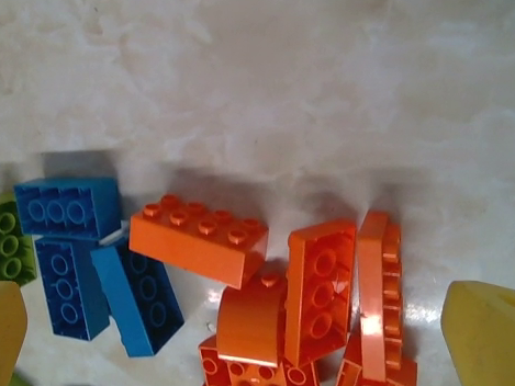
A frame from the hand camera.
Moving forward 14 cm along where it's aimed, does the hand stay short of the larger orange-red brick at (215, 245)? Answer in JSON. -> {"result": false}
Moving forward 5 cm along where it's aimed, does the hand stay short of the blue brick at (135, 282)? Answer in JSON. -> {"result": true}
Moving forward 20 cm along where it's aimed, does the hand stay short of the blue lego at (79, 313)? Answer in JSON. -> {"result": false}
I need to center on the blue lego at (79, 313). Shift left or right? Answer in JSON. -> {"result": "left"}
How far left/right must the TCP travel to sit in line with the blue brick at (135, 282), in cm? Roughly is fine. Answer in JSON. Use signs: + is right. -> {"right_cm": -5}
